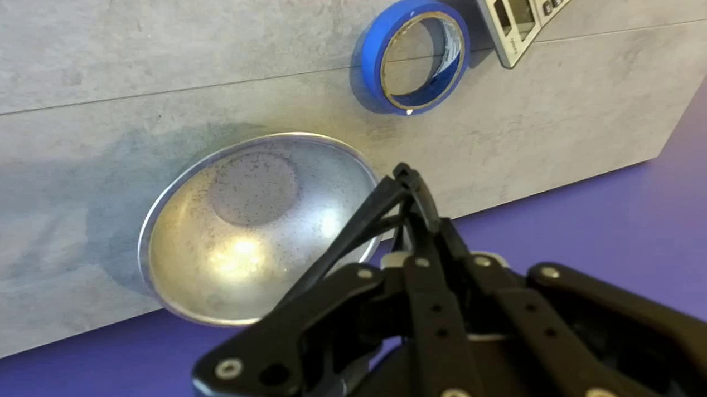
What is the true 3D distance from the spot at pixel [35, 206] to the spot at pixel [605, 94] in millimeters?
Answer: 621 mm
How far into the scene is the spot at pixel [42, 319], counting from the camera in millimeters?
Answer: 365 mm
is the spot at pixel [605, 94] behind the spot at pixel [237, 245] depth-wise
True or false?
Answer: true
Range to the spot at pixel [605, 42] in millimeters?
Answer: 469 mm
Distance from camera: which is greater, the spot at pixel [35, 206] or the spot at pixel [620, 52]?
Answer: the spot at pixel [620, 52]
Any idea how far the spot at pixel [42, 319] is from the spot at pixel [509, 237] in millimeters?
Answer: 523 mm
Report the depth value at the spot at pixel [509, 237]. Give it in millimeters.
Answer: 548 mm
